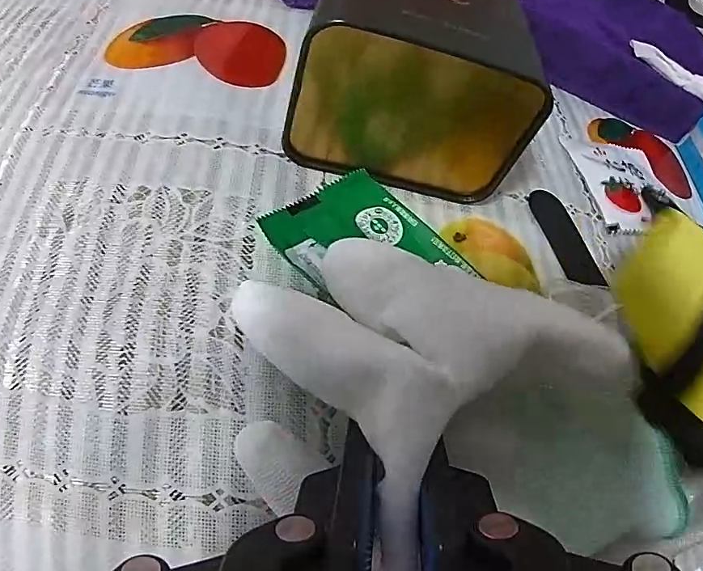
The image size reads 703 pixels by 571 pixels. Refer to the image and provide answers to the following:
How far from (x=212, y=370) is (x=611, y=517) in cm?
11.9

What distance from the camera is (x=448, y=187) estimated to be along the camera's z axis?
18.2 cm

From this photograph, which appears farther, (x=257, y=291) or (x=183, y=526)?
(x=257, y=291)

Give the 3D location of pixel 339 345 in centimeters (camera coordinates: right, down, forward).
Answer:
(-0.3, 1.4, 11.8)

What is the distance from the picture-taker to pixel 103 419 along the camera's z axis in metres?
0.12

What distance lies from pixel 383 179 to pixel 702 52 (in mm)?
375

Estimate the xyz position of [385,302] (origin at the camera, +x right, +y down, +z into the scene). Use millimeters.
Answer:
(8, 4, 121)

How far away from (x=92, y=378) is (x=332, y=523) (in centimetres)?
8.0

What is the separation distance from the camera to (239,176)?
0.547ft

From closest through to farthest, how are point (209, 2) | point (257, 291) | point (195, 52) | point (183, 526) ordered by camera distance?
point (183, 526)
point (257, 291)
point (195, 52)
point (209, 2)

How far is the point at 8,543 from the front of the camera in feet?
0.30

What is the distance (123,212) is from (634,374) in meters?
0.16

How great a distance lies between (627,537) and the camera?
11.2cm

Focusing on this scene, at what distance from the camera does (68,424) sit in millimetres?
112

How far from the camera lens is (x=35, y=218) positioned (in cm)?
13.9

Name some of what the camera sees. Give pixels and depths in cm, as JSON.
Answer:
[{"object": "white glove", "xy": [438, 357], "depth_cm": 10.9}]

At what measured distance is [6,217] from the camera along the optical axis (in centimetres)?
13.7

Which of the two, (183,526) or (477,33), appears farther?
(477,33)
